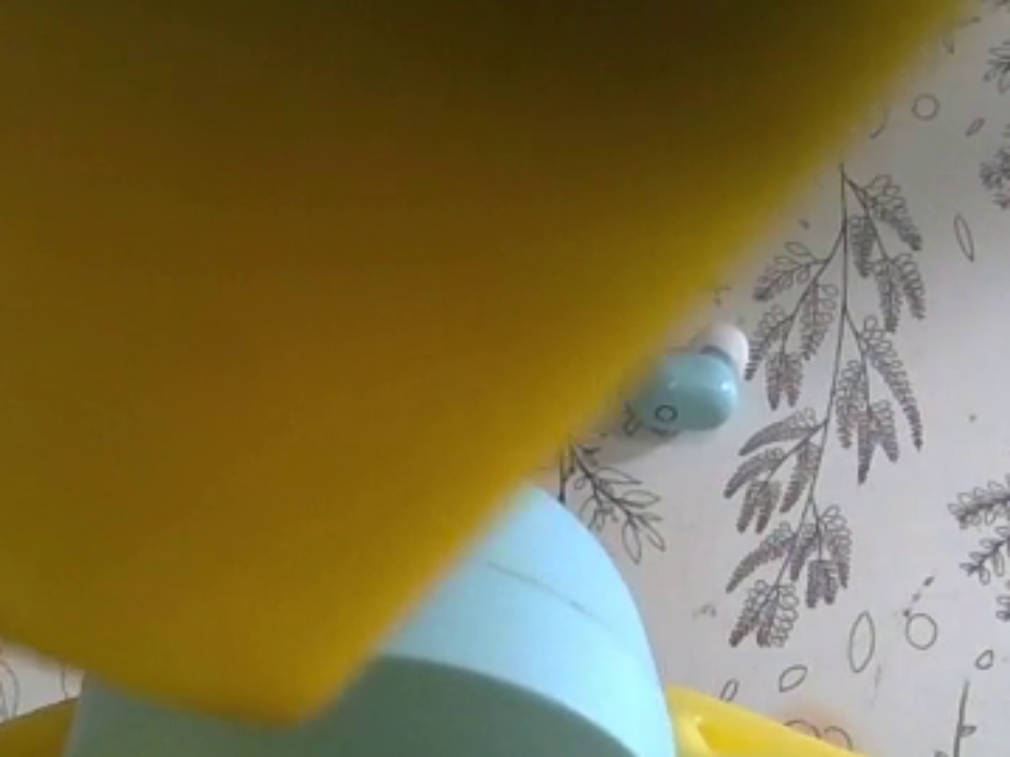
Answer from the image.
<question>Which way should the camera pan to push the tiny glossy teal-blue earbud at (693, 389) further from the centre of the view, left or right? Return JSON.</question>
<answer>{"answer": "left"}</answer>
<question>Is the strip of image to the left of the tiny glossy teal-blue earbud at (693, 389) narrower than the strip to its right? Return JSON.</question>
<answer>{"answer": "no"}</answer>
